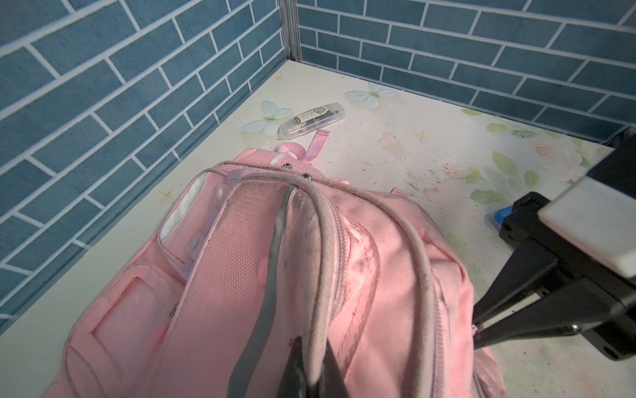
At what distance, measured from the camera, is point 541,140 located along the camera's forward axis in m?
0.414

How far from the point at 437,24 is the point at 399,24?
74 mm

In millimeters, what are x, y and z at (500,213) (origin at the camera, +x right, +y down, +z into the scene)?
(283, -5, 328)

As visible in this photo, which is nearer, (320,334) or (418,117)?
(320,334)

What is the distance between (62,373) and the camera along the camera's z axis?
271 mm

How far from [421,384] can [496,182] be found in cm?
42.0

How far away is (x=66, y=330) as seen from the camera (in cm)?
30.8

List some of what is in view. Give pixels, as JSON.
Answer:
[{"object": "clear pen case", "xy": [311, 120]}]

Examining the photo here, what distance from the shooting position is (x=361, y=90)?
1.705 feet

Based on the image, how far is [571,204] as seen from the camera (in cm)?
9.5

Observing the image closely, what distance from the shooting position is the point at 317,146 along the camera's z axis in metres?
0.443

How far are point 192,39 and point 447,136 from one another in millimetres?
507

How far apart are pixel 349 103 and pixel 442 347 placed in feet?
1.660

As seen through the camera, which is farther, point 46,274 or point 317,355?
point 46,274

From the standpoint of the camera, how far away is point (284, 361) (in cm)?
9.3

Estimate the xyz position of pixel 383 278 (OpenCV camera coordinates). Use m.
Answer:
(0.033, 0.025, 0.097)

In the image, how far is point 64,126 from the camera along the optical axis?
1.009 ft
